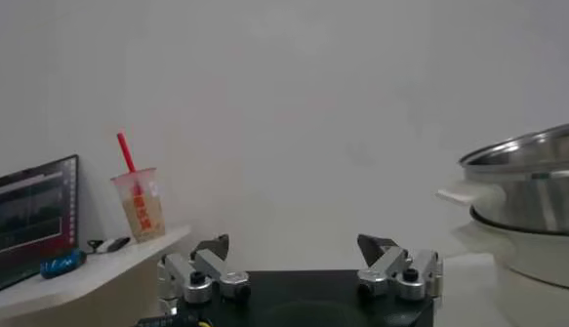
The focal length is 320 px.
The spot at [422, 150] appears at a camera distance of 27.2 inches.
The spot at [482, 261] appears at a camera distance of 23.7 inches.
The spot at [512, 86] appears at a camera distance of 25.9 inches.
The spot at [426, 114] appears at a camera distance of 27.0 inches.
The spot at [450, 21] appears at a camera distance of 26.4 inches.
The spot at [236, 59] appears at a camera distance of 29.4 inches.
